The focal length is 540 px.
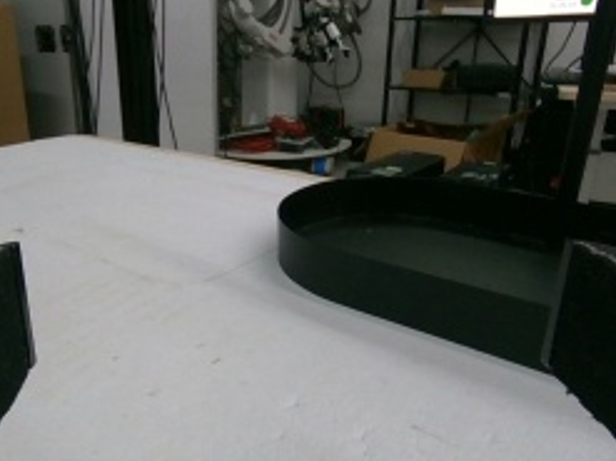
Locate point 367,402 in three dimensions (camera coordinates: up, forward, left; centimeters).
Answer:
(-6.6, 21.1, -2.2)

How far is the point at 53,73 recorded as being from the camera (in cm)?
218.9

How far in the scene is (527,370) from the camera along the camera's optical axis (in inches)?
9.38

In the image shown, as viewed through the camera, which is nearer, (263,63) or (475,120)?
(263,63)

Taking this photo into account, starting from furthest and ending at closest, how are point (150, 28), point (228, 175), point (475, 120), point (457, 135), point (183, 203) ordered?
point (475, 120), point (457, 135), point (150, 28), point (228, 175), point (183, 203)

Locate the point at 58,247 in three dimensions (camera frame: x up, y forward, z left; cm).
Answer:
(-1.2, 34.0, 16.5)

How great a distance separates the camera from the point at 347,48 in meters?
3.408

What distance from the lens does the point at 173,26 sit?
2490 millimetres

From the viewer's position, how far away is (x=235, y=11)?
9.539ft

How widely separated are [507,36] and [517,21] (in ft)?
6.373

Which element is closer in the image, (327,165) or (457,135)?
(457,135)

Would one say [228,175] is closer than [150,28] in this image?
Yes

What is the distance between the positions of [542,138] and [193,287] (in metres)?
2.406

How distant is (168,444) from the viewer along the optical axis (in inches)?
7.18

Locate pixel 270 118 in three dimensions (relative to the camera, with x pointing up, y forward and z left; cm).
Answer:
(70.7, 343.9, 24.7)

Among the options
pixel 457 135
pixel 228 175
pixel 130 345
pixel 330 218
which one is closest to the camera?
pixel 130 345

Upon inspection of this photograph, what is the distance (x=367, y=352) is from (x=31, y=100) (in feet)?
8.288

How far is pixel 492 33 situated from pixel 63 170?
337.4 centimetres

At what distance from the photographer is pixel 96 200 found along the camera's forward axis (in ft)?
1.441

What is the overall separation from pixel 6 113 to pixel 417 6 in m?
2.659

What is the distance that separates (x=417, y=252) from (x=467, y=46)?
11.534 ft

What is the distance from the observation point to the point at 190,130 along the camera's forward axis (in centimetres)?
273.2

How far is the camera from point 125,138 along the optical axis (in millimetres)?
1523
